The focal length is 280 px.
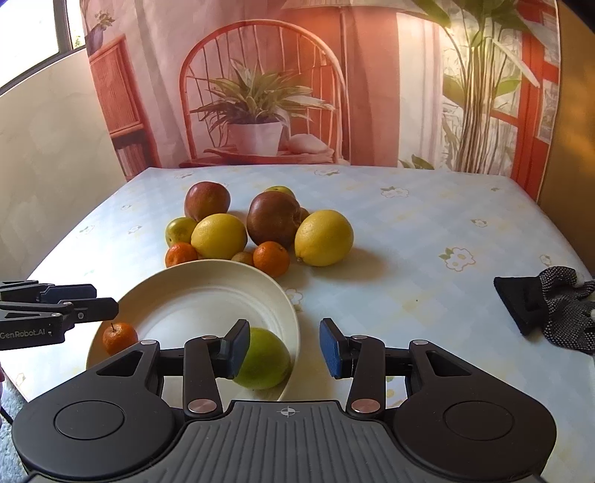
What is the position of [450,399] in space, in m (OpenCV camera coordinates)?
(0.039, 0.033, 0.052)

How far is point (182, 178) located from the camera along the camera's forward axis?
551 mm

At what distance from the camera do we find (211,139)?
2.138ft

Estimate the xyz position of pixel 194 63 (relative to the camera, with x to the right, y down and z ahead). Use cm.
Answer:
(-21.3, -46.1, 50.6)

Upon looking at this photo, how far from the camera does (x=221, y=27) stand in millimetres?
432

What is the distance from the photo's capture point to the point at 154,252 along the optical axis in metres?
0.356

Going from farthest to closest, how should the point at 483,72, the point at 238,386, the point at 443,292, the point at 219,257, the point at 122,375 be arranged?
the point at 483,72 → the point at 219,257 → the point at 443,292 → the point at 238,386 → the point at 122,375

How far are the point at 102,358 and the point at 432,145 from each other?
2.198 ft

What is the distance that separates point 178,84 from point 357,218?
56.4 centimetres

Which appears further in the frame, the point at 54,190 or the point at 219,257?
the point at 54,190

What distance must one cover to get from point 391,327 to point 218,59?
0.625 metres

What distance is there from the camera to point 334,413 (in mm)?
54

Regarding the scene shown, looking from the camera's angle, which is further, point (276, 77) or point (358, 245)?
point (276, 77)

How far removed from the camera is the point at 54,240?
0.862m

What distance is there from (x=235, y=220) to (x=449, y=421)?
11.21 inches

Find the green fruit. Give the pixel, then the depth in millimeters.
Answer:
(264, 359), 158 millimeters

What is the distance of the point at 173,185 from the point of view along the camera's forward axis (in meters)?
0.530

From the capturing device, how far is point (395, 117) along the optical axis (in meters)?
0.496
